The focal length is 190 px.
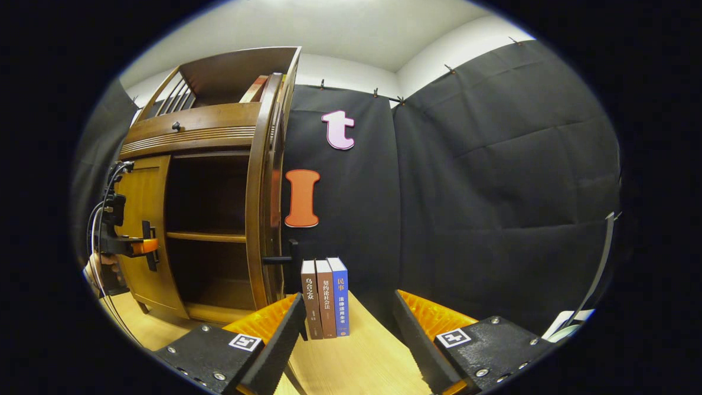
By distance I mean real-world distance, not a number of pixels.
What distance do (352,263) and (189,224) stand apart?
2.879 feet

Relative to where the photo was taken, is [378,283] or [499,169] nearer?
[499,169]

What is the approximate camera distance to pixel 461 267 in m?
0.649

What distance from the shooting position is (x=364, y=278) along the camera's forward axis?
3.232 ft

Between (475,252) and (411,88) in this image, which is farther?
(411,88)

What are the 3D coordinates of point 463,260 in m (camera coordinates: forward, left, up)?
(0.652, -0.475, -0.289)

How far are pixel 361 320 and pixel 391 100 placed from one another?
1549 millimetres

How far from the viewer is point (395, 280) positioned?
1.011 meters

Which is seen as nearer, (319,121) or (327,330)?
(327,330)

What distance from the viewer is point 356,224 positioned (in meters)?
1.019

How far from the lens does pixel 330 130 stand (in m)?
1.046

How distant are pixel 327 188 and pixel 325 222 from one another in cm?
21.2

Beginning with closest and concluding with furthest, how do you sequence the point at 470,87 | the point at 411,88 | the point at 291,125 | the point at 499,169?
the point at 499,169
the point at 470,87
the point at 291,125
the point at 411,88

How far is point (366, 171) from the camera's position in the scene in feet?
3.514

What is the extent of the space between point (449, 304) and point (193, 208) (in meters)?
1.255

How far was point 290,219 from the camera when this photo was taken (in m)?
0.940

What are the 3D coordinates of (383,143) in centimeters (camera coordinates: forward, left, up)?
(112.7, -20.5, 38.6)

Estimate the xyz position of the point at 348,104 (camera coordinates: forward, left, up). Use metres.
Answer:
(1.116, 0.013, 0.703)

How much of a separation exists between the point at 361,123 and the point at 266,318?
3.958ft

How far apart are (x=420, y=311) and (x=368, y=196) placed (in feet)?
3.151

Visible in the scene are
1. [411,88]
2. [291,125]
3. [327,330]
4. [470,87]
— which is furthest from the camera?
[411,88]

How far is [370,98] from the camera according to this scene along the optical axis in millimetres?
1181

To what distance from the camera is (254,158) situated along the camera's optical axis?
0.135 metres
